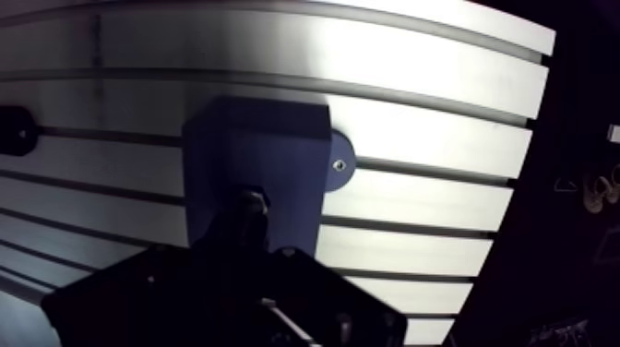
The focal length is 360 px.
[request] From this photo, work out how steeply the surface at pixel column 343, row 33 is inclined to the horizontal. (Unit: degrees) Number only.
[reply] 0
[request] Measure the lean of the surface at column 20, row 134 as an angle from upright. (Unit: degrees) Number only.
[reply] 79
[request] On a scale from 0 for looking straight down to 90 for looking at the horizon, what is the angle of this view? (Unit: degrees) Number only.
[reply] 25
